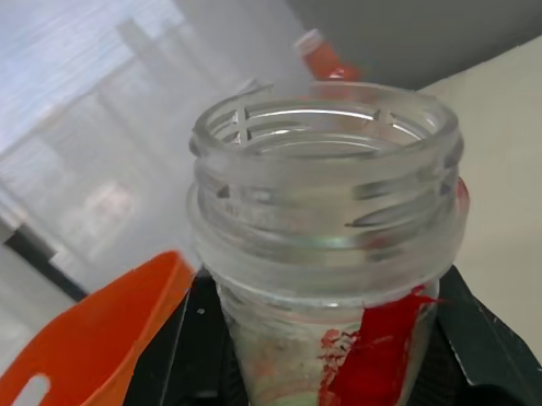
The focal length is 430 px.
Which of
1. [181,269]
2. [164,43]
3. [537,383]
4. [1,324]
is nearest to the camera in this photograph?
[537,383]

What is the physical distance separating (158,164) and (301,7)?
0.439 metres

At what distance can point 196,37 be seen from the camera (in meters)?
0.923

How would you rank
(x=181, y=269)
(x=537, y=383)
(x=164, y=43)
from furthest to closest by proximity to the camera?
(x=164, y=43)
(x=181, y=269)
(x=537, y=383)

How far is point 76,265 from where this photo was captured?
28.59 inches

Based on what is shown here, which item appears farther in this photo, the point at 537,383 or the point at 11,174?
the point at 11,174

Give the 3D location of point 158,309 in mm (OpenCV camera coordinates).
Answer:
(-82, 77, 310)

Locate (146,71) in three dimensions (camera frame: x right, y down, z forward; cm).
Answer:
(-24.5, -25.7, 85.2)

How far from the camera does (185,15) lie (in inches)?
35.87

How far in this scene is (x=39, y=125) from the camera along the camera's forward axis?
0.725 meters

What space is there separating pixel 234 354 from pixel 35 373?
0.491 m

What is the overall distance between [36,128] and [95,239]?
0.209 meters

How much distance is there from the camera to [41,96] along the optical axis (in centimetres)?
73.2

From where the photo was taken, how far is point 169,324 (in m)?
0.065

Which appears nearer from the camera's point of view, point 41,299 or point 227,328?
point 227,328

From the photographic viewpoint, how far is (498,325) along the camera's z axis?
0.064 meters

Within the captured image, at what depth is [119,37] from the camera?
0.824m

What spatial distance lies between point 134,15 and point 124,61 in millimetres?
97

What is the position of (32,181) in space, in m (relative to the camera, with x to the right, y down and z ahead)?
(-0.393, -0.036, 0.707)

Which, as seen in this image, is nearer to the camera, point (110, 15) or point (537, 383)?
point (537, 383)

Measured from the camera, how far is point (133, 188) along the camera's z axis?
2.652 feet

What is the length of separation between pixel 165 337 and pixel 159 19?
0.922 m
